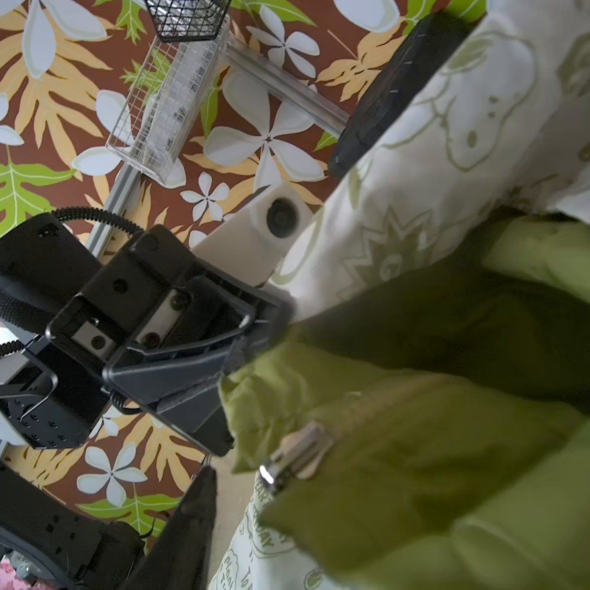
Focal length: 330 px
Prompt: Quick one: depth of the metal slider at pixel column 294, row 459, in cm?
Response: 8.0 cm.

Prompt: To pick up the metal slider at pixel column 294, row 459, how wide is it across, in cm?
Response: 1.0 cm.

